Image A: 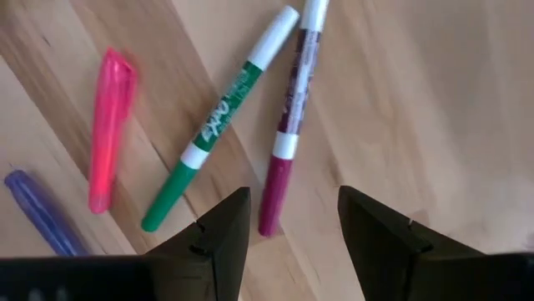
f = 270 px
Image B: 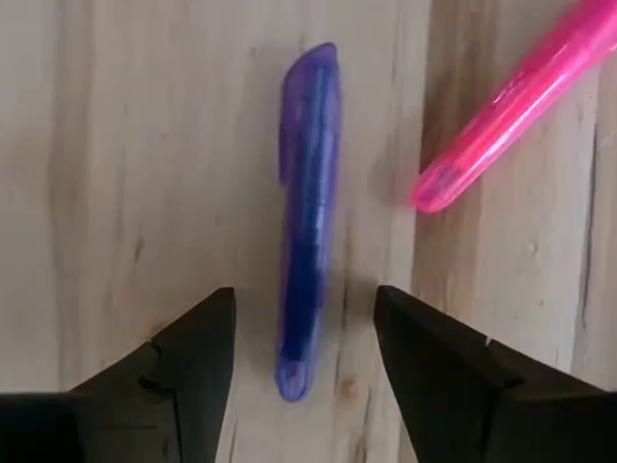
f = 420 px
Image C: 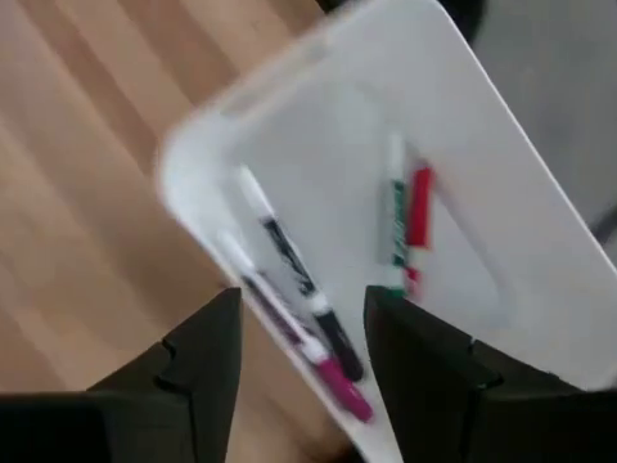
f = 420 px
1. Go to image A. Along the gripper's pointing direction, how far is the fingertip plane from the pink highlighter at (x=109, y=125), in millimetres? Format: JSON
{"result_mm": 34}
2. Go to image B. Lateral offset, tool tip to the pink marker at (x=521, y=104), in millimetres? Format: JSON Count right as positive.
{"right_mm": 50}
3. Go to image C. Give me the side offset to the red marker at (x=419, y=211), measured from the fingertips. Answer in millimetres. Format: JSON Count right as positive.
{"right_mm": 74}
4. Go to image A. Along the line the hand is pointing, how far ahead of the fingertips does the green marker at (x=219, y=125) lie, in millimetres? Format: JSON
{"result_mm": 33}
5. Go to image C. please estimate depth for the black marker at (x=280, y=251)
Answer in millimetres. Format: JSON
{"result_mm": 237}
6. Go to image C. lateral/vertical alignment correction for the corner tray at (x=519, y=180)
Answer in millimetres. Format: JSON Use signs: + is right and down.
{"right_mm": 105, "down_mm": -10}
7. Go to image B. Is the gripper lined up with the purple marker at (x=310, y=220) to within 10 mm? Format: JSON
{"result": false}
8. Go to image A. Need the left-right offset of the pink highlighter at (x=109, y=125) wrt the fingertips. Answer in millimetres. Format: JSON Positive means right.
{"right_mm": -91}
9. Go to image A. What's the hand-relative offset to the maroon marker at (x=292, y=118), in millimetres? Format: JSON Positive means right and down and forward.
{"right_mm": -1, "down_mm": -24, "forward_mm": 34}
